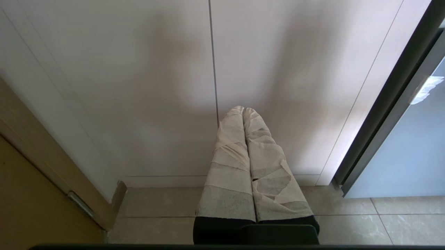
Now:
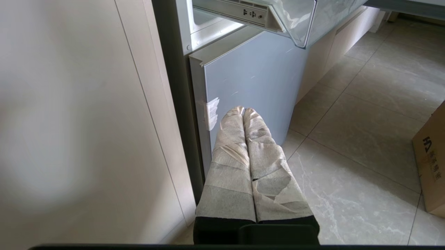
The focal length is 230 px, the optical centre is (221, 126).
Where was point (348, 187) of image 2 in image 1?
[423, 202]
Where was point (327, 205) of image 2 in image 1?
[394, 212]
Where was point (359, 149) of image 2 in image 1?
out of view
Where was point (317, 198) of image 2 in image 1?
[382, 203]
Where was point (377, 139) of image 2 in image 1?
out of view
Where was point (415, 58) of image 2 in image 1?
out of view
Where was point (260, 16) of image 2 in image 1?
out of view
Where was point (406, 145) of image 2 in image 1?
out of view
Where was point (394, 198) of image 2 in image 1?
out of view
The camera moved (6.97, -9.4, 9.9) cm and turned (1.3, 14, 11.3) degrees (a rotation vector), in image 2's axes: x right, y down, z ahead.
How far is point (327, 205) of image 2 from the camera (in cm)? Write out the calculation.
Same point in image 1: (394, 212)
Lens distortion: small
Without the rotation = (394, 212) rotated by (-1.3, -14, -11.3) degrees = (331, 180)
Disparity in y = 180 - 205 = -25 px
Pixels from centre = 180 - 126 = 54 px
Depth = (focal length * move down - pixels from centre * move ahead) / disparity = (230 * (-9.4) - 54 * 9.9) / (-25) = (-2162 - 534.6) / (-25) = -2696.6 / (-25) = 107.9 cm
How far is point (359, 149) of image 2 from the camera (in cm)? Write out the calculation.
Same point in image 1: out of view, so can't triangulate
Estimated depth ≈ 128.2 cm
